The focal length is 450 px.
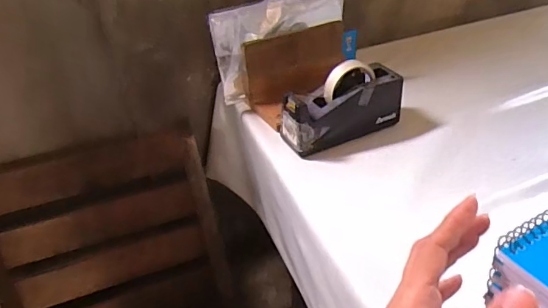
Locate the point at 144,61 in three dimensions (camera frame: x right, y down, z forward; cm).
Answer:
(-27.7, -19.8, 95.6)

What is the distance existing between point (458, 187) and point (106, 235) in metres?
0.809

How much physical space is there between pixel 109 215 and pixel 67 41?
1.330 feet

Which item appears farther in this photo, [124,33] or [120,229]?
[120,229]

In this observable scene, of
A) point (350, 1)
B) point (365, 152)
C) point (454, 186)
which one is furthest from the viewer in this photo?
point (350, 1)

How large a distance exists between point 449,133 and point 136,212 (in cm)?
74.4

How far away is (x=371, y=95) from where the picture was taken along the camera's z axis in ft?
2.362

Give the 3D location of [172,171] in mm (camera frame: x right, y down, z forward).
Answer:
(-252, 45, 1119)

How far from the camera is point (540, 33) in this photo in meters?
1.026

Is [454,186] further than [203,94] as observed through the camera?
No

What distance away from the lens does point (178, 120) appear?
103.9 cm

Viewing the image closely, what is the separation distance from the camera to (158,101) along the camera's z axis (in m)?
1.010

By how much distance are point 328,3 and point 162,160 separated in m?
0.548

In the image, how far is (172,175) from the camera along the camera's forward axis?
1.121 metres

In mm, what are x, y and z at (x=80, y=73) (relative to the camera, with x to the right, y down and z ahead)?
(-427, -177, 993)

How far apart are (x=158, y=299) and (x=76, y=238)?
0.258 metres

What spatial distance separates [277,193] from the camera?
2.392ft

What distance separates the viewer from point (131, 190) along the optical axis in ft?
3.557

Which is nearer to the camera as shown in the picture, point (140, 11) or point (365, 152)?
point (365, 152)

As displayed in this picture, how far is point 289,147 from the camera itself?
0.741 m

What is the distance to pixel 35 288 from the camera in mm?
995

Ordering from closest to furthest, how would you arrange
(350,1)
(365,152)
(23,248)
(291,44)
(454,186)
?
(454,186), (365,152), (291,44), (23,248), (350,1)

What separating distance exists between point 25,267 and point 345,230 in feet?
2.474
